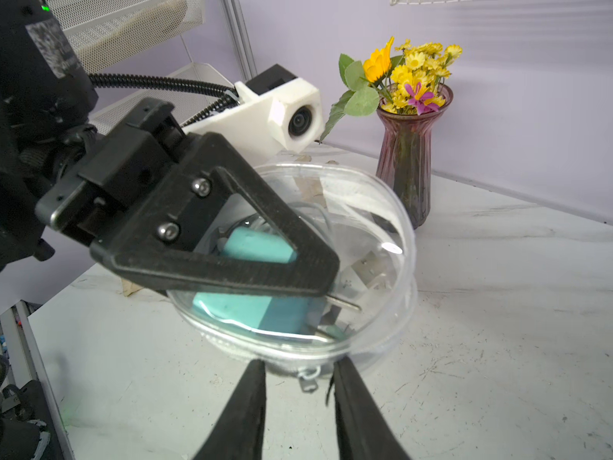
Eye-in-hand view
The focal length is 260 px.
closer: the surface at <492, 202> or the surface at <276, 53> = the surface at <492, 202>
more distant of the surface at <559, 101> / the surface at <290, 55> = the surface at <290, 55>
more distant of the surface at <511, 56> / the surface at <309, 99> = the surface at <511, 56>
